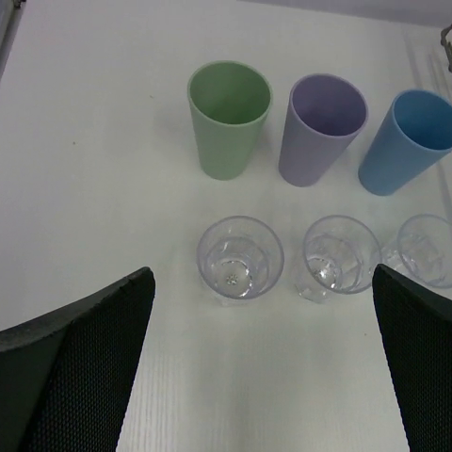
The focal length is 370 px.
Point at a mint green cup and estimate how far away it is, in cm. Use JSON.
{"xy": [228, 93], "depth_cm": 42.2}
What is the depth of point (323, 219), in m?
0.382
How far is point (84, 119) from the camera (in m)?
0.481
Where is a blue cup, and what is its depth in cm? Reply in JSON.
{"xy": [421, 129], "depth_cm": 45.9}
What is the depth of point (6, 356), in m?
0.065
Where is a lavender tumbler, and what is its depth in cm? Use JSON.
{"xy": [327, 115], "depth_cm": 44.9}
